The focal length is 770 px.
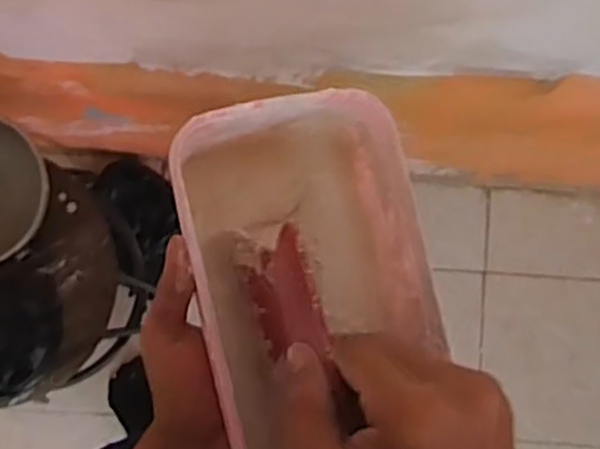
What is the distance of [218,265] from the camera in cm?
39.9

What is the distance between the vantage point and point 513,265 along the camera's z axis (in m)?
1.469

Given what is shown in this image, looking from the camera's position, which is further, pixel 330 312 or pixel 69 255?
pixel 69 255

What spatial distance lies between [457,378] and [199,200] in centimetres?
19.2

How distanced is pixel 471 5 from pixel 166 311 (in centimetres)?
38.0

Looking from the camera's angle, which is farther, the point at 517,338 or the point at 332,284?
the point at 517,338

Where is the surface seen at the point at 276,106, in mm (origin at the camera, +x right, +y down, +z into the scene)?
(-11, -56, 370)

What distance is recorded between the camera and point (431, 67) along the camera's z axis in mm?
809

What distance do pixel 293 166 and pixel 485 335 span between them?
109.1cm

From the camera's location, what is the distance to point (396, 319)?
0.402 metres

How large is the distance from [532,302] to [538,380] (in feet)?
0.474

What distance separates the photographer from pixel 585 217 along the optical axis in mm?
1486

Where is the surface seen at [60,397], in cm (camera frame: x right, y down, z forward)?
(-43.7, 31.7, 137.7)

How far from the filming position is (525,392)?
143.1cm

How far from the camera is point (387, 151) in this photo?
1.242 feet

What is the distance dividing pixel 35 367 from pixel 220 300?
1.885 feet

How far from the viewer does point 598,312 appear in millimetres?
1482

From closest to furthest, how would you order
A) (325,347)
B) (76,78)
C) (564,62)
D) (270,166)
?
1. (325,347)
2. (270,166)
3. (564,62)
4. (76,78)

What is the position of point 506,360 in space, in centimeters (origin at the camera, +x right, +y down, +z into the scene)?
(37.4, 24.9, 142.2)

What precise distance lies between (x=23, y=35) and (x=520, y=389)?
3.493 ft

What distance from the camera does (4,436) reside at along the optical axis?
1.357 m

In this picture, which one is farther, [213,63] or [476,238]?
[476,238]

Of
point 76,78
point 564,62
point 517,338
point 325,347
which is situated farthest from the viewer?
point 517,338
